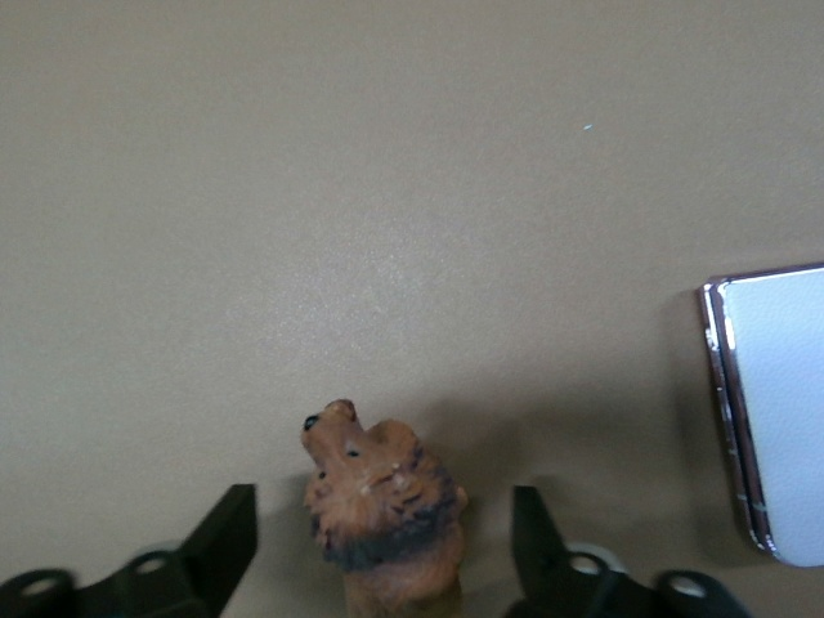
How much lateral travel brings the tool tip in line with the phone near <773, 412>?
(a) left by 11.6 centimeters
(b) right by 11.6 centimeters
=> b
